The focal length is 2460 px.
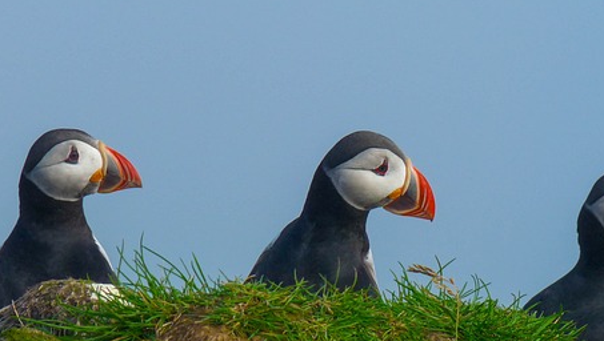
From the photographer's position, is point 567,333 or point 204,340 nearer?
point 204,340

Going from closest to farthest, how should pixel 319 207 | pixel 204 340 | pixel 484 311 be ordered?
pixel 204 340 → pixel 484 311 → pixel 319 207

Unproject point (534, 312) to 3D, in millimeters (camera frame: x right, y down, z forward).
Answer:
(1228, 752, 13015)

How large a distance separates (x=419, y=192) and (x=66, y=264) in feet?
7.08

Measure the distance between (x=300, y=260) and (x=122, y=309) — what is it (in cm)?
410

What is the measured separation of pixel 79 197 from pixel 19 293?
44.1 inches

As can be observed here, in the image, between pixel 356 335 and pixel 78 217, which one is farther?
pixel 78 217

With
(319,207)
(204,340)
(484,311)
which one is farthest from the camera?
(319,207)

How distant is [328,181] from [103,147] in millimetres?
1846

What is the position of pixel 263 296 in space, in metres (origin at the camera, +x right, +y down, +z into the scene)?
(-0.15, 0.50, 9.83)

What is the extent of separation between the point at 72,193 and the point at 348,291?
15.0 feet

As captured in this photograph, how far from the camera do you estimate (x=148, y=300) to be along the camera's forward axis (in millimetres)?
9781

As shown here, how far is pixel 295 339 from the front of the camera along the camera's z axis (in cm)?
954

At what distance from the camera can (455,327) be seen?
11041 mm

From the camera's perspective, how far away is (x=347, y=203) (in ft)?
46.6

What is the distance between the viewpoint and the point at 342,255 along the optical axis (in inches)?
546

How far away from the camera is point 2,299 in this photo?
47.3ft

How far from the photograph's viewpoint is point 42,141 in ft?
50.0

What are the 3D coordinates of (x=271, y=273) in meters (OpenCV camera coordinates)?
(-0.17, 0.58, 13.81)

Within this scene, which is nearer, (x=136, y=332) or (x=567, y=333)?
(x=136, y=332)

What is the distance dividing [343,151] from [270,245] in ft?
2.52

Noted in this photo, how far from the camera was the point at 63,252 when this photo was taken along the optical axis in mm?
14730

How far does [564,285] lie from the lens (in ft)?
47.7
